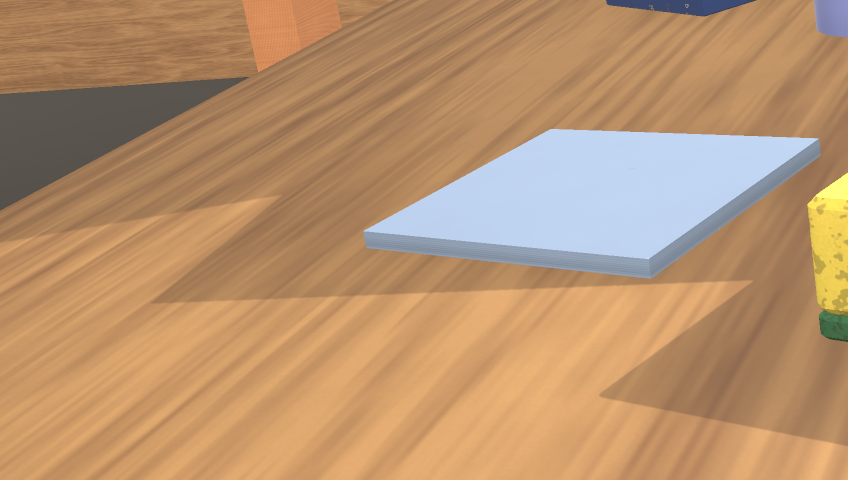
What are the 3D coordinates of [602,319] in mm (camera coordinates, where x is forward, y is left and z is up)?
(376, -44, -20)

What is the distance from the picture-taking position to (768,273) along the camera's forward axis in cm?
38.5

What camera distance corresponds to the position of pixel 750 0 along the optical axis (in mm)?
690

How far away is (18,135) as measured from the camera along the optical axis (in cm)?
463.9

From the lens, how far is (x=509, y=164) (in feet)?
1.631

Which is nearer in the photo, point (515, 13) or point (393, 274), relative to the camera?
point (393, 274)

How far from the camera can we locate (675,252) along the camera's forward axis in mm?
404

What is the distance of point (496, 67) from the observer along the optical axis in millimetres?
659

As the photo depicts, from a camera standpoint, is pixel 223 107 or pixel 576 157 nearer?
pixel 576 157

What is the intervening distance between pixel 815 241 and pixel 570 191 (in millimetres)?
133

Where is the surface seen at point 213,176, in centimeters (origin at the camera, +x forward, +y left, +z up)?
(57.2, 8.0, 2.4)

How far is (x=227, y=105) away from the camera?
684mm

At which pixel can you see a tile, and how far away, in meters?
(596, 200), 0.446 meters

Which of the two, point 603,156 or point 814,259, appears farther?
point 603,156

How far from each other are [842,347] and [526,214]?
5.11 inches

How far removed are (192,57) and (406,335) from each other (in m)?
4.634

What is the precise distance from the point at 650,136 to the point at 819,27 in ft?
0.501

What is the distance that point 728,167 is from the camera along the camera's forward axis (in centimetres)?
45.3
